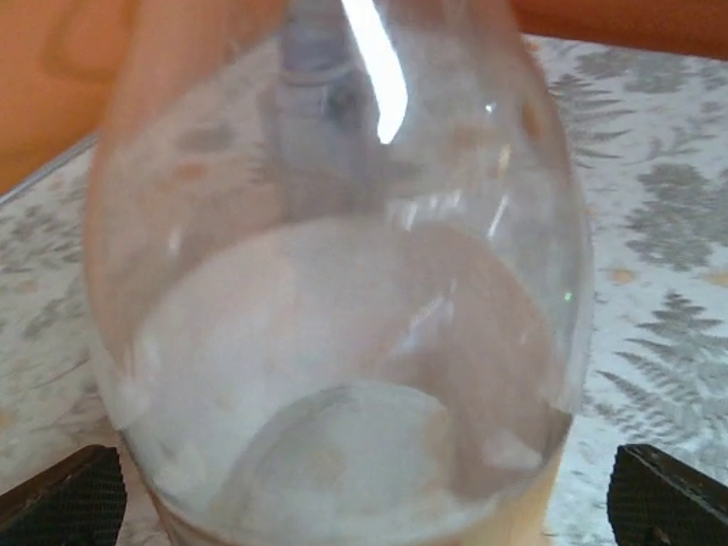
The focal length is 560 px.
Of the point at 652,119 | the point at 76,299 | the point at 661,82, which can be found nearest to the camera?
the point at 76,299

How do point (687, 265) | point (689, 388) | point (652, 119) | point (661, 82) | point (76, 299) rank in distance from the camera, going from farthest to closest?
point (661, 82), point (652, 119), point (76, 299), point (687, 265), point (689, 388)

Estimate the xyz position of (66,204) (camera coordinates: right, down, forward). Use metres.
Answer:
(-0.253, -0.058, 0.471)

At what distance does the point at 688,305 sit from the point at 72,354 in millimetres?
380

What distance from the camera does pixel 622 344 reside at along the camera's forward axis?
1.041ft

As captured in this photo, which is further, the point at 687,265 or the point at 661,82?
the point at 661,82

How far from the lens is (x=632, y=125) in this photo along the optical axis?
1.547ft

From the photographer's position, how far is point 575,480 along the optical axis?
0.265 metres

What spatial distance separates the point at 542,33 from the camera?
64.7cm

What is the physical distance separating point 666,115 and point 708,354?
25.4 cm

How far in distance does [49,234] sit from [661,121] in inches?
20.08

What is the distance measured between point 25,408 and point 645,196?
43.3cm

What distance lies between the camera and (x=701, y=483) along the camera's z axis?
76 mm

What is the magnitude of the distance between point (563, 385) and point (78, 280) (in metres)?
0.334

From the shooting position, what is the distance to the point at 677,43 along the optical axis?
585 mm

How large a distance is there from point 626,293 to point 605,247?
4.2 cm

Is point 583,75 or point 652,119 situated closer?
point 652,119

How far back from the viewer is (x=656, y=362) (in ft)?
1.007

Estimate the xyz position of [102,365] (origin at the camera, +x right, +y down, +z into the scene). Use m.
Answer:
(-0.165, 0.058, 0.349)

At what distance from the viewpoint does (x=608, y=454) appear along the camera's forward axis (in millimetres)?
273

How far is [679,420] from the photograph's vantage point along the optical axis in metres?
0.282

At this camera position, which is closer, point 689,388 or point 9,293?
point 689,388

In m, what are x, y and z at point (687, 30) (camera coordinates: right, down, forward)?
(0.328, -0.246, 0.573)
